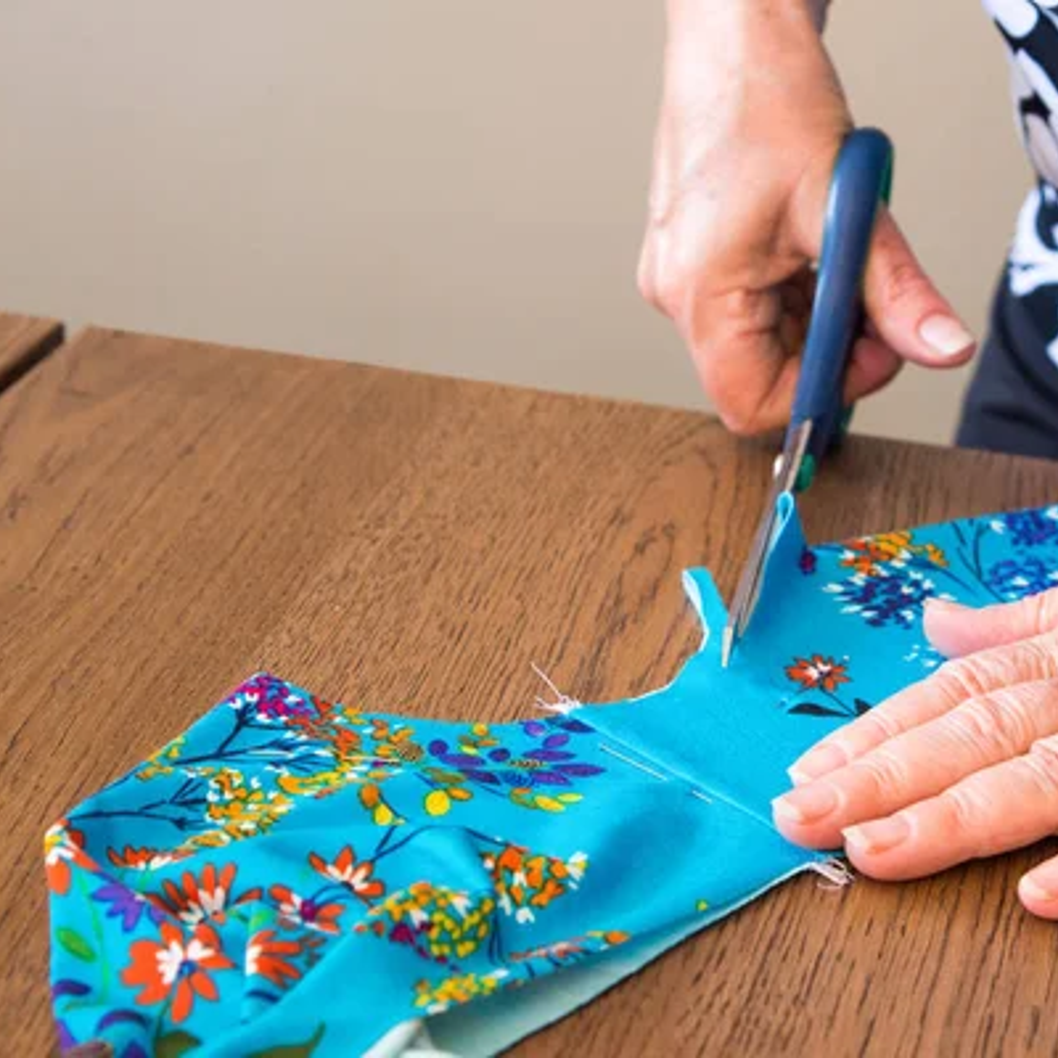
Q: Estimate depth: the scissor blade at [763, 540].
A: Depth: 80.2 cm.
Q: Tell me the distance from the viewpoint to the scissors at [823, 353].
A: 86.3 cm, roughly.
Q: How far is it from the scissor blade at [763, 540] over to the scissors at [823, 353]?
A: Estimated: 8.7 cm.
